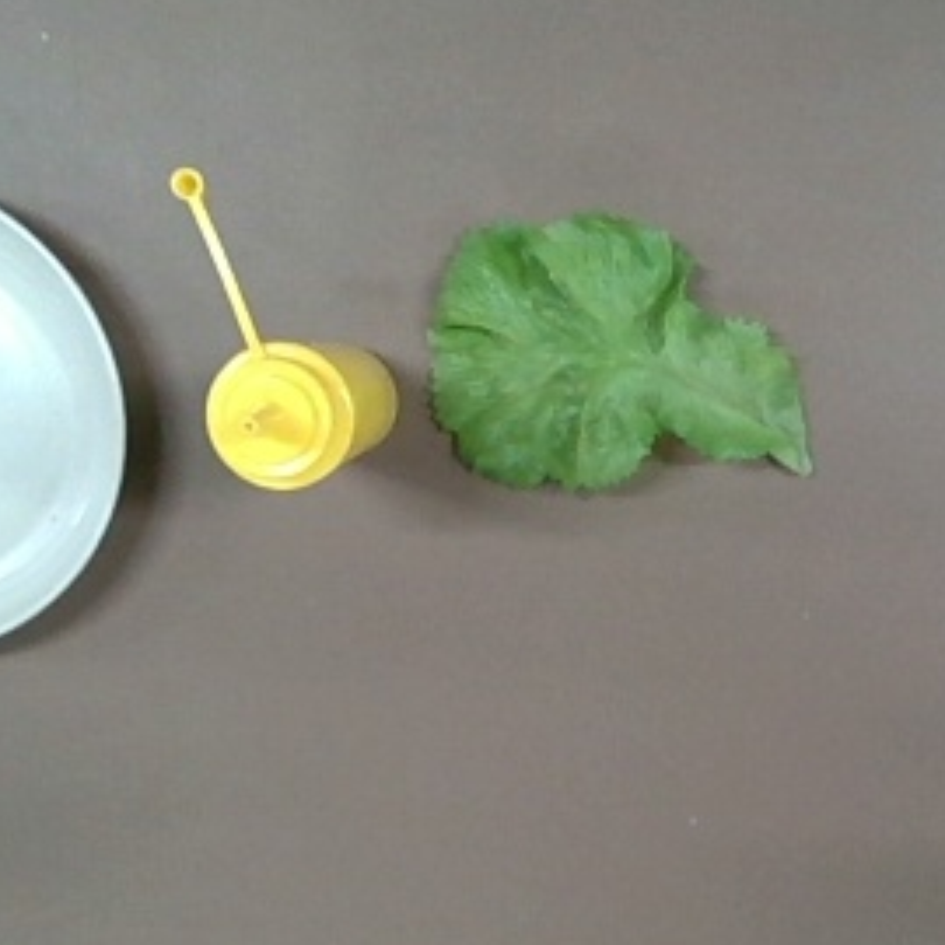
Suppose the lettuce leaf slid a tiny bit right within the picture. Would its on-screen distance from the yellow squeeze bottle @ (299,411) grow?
yes
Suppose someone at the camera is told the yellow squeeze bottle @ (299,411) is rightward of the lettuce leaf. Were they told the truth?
no
